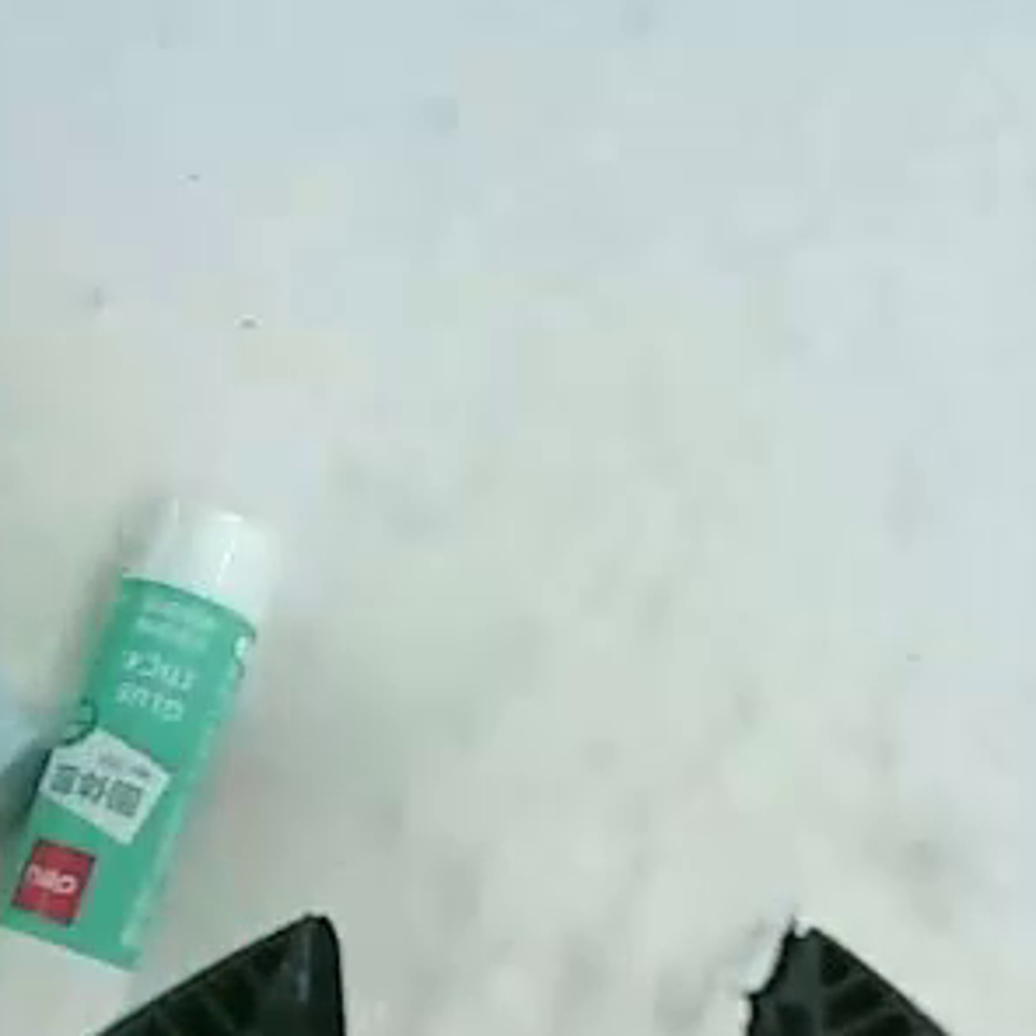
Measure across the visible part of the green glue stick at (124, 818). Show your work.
True span ≈ 1.9 cm
Edges: (40, 786), (177, 839)
Apparent span = √((177 - 40)² + (839 - 786)²) = 147 px
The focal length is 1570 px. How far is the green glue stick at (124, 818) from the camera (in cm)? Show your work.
Distance from the camera = focal length · true span / apparent span = 1570 · 1.9 / 147 = 20.3 cm
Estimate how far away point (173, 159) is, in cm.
24.4
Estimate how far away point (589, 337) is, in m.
0.231
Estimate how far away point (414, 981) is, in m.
0.210
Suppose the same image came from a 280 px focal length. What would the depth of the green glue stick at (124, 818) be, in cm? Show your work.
Distance from the camera = focal length · true span / apparent span = 280 · 1.9 / 147 = 3.6 cm
